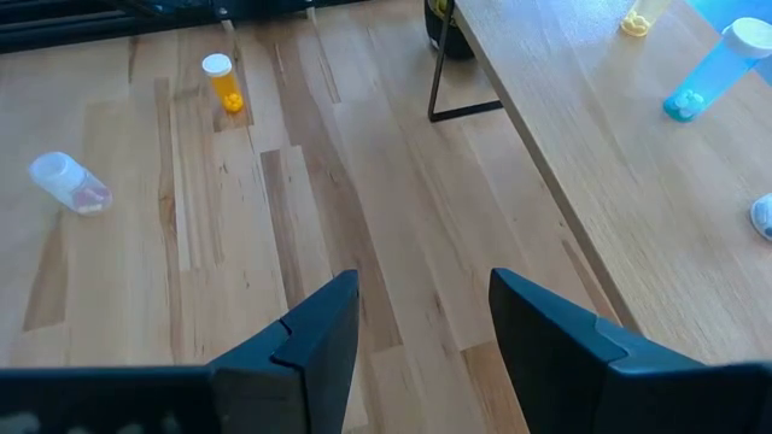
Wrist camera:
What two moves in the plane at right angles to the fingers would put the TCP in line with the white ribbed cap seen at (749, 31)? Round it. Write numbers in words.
nineteen centimetres right, then eight centimetres up

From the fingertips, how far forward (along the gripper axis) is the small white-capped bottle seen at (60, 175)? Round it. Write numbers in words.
twenty-two centimetres

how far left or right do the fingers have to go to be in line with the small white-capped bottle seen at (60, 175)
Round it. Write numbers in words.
twenty-nine centimetres left

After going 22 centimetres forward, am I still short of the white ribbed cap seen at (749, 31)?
no

